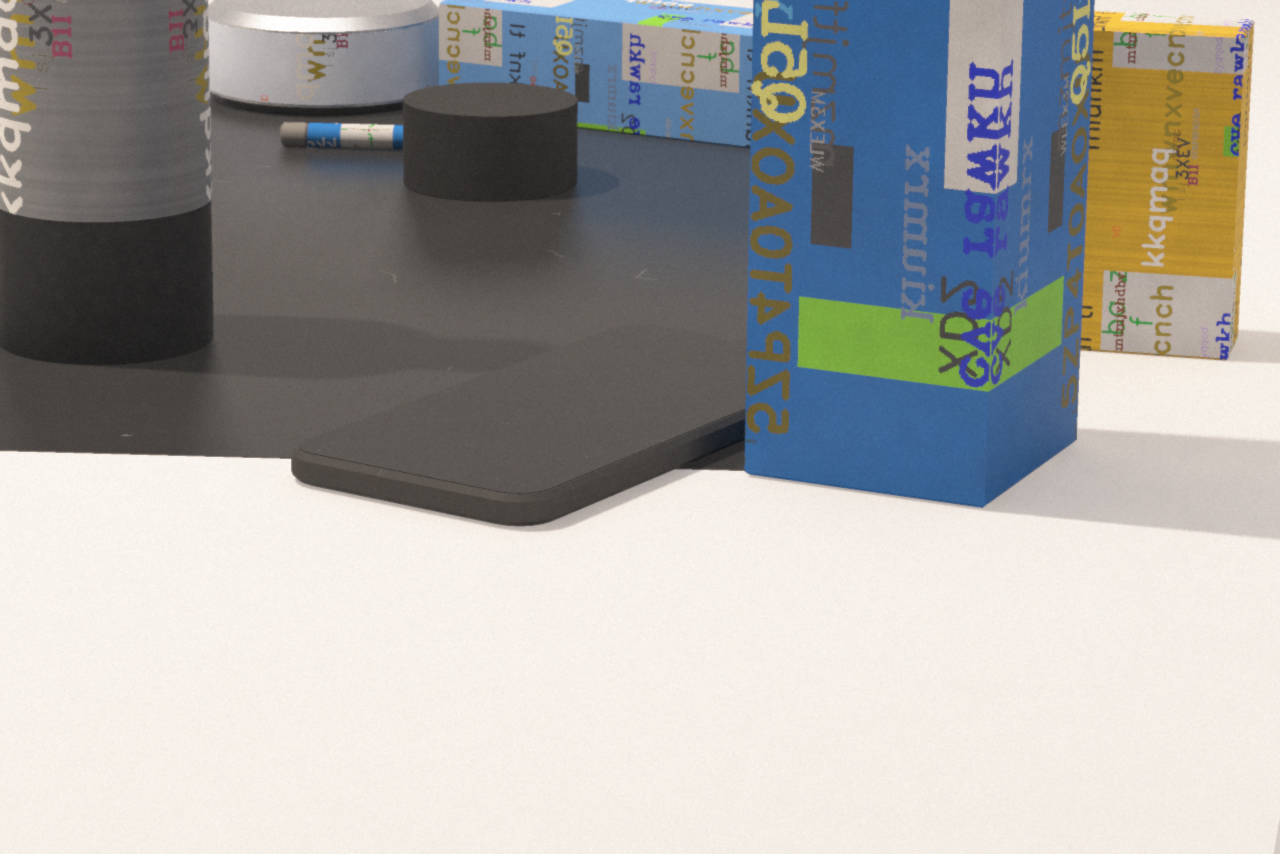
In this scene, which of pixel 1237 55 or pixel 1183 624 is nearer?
pixel 1183 624

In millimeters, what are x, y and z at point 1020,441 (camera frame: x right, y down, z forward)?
(94, 4, 1024)

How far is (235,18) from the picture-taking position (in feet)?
4.785

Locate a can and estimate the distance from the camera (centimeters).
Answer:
(322, 54), 144.8 centimeters

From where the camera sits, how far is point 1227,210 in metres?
1.136

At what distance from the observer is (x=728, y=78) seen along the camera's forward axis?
4.626 feet

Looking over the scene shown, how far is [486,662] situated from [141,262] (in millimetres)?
269

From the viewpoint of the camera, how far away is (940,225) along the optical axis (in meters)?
0.993

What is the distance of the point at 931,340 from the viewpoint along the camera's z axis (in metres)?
1.001

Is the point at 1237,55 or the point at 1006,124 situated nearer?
the point at 1006,124

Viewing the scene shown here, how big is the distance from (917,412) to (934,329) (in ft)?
0.071

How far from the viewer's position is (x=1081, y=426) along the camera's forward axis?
1.081m

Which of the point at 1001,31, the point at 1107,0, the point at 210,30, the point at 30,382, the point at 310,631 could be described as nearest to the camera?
the point at 310,631

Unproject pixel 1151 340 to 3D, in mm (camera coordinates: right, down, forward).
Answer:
(142, -24, 1150)

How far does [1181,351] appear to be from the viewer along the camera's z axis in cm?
114.9

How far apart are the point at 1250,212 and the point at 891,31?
0.369 meters

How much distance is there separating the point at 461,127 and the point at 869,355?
13.50 inches

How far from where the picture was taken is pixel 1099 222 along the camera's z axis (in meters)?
1.145
